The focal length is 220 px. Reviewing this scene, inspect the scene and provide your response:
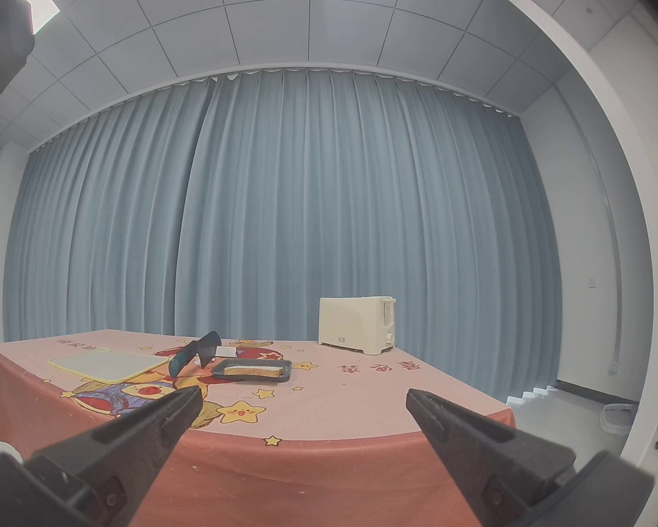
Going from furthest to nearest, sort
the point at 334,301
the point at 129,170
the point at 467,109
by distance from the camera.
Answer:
the point at 467,109 > the point at 129,170 > the point at 334,301

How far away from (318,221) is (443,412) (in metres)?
1.310

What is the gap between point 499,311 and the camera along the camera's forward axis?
1372 millimetres

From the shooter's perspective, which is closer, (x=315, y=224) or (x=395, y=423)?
(x=395, y=423)

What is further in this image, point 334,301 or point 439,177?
point 439,177

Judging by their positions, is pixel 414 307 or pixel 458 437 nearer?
pixel 458 437

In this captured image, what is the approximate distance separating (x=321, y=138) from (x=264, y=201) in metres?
0.612

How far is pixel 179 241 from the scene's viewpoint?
3.951 ft

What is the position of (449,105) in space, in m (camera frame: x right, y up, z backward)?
(1.106, 1.437, -1.633)

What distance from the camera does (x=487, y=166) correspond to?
61.30 inches

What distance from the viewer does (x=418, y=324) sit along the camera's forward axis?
1.302 meters

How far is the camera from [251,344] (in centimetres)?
65.1

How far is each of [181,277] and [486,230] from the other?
212.2cm

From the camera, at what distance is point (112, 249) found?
3.733 ft

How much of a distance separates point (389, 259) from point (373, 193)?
0.442 metres

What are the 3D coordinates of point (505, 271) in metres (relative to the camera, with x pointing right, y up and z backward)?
(1.342, -0.031, -1.421)

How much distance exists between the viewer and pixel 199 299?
1.182 m

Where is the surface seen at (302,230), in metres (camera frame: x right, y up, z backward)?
(-0.154, 0.200, -1.303)

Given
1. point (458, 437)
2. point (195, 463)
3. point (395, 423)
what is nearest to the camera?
point (458, 437)

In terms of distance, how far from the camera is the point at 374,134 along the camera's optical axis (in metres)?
1.476

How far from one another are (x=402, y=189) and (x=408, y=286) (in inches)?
25.68

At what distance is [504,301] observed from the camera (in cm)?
138.5

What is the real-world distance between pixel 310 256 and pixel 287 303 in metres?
0.303
